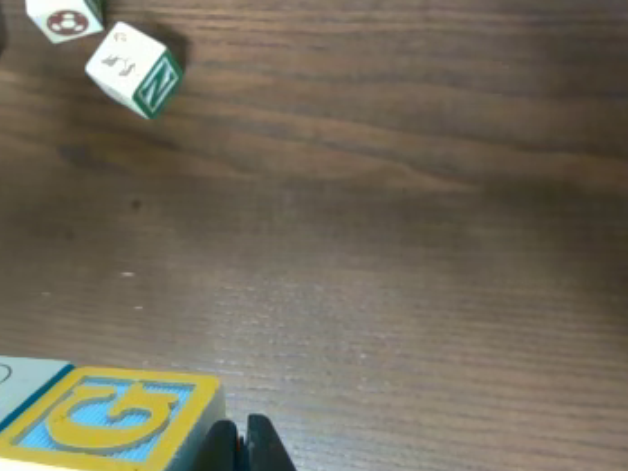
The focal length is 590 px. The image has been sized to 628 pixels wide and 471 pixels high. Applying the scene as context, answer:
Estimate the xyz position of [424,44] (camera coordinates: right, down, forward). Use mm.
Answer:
(51, -91, 293)

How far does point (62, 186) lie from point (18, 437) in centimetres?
22.9

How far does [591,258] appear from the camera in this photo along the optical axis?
267 millimetres

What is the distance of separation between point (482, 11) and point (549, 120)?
6.1 centimetres

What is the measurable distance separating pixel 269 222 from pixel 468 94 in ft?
0.36

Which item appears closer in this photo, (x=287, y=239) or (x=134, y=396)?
(x=134, y=396)

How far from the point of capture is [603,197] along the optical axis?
0.895 ft

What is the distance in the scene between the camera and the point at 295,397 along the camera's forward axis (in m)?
0.26

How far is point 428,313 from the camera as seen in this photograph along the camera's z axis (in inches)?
10.46

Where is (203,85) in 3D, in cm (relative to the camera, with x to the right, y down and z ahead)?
(-5.7, -7.6, 29.6)

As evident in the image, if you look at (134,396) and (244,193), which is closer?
(134,396)

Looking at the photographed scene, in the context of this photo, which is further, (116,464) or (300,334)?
(300,334)

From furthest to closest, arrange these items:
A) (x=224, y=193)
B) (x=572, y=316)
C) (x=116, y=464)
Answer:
(x=224, y=193)
(x=572, y=316)
(x=116, y=464)

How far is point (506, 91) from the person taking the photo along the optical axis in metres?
0.29

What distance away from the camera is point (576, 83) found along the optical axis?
284mm

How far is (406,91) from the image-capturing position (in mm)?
288

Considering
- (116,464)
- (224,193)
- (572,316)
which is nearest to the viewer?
(116,464)

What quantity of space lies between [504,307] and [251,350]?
0.11m

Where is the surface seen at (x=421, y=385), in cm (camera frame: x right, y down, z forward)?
(4.5, 6.5, 25.9)

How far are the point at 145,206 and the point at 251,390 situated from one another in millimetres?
104

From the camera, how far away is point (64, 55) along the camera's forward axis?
0.30m

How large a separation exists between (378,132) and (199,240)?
0.324 feet

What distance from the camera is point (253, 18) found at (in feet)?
0.99
